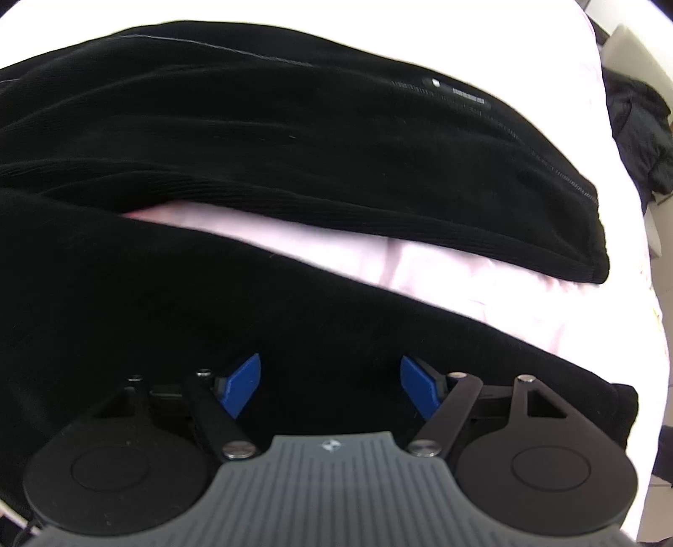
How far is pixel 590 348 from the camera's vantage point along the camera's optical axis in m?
0.20

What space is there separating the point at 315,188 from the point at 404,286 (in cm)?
7.8

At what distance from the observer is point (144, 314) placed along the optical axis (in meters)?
0.14

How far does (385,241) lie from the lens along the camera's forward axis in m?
0.18

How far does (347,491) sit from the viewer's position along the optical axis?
0.144ft

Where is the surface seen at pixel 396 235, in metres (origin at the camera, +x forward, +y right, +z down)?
(0.185, 0.036, -0.023)

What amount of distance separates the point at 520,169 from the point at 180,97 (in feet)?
0.90

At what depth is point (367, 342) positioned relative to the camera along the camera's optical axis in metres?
0.16

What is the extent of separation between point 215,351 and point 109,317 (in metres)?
0.06

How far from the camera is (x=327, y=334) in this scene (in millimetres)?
155

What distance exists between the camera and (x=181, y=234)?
0.517 ft

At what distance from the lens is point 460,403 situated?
0.07 meters

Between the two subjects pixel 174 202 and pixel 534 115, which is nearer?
pixel 174 202

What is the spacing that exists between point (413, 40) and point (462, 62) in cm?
6.0

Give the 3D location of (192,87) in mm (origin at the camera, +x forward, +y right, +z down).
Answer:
(184, -105, -138)

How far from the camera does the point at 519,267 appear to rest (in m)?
0.20

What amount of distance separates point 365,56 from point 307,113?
10.2 centimetres

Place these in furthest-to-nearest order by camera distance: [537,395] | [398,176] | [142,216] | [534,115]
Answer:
[534,115] → [398,176] → [142,216] → [537,395]

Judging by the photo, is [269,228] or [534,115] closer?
[269,228]

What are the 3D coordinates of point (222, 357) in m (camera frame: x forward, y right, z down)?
(0.143, -0.056, 0.041)

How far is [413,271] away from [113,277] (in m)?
0.17

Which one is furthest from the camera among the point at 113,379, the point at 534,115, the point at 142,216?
the point at 534,115

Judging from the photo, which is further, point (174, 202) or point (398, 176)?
point (398, 176)
